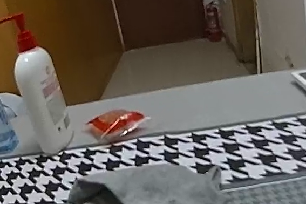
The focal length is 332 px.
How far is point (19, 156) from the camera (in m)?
0.477
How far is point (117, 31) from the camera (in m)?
3.799
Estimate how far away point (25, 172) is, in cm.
43.0
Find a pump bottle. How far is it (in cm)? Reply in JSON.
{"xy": [41, 97], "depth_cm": 42.0}
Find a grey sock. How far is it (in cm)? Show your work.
Location: (150, 195)
Endpoints: (70, 188), (226, 200)
Size in pixels = sqrt((226 - 70)**2 + (200 - 188)**2) = 156 px
Real size ~ 14.7 cm
Depth = focal length * real size / size in pixels = 332 * 14.7 / 156 = 31.3 cm
